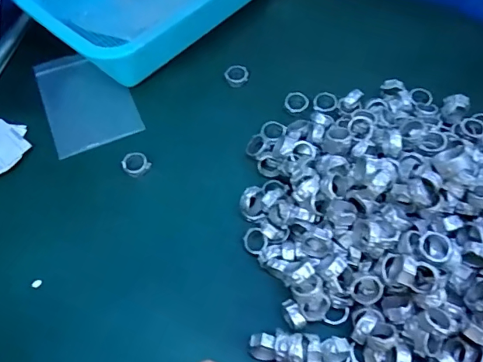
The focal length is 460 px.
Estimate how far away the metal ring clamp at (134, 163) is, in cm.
39.6
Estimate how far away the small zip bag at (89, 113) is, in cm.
44.8
